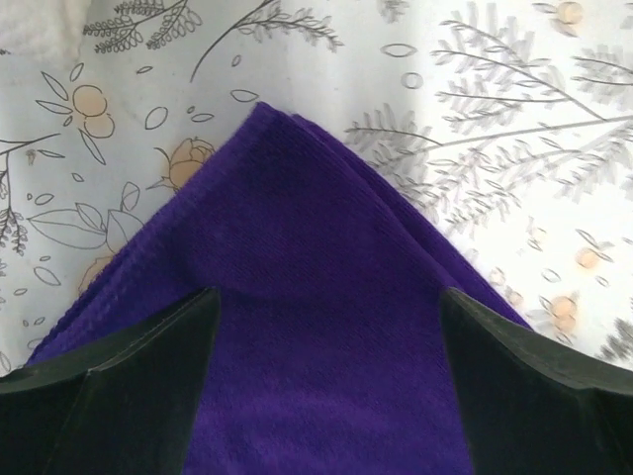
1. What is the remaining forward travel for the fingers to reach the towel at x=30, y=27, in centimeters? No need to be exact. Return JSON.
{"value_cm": 6}
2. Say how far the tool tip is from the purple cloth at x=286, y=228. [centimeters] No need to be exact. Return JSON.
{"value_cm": 3}
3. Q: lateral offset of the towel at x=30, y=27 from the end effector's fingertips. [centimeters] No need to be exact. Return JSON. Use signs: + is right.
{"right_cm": -9}
